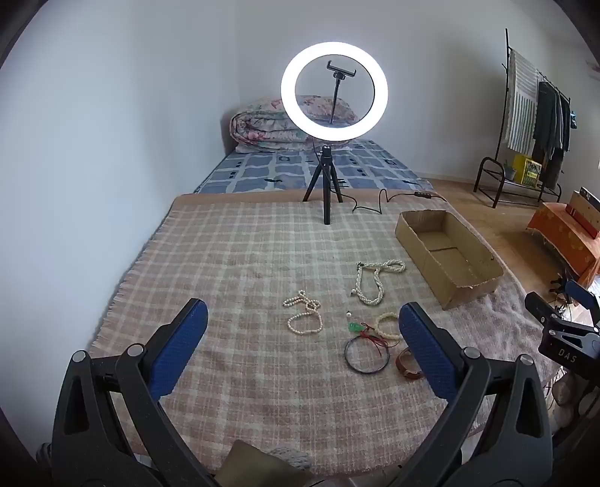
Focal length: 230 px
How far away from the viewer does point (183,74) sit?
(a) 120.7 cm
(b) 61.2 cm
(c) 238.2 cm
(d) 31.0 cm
b

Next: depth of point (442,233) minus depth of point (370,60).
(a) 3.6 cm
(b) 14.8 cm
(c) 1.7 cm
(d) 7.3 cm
b

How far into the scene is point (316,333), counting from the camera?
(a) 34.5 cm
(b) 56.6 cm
a

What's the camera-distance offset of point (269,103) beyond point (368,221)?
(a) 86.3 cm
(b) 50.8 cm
b

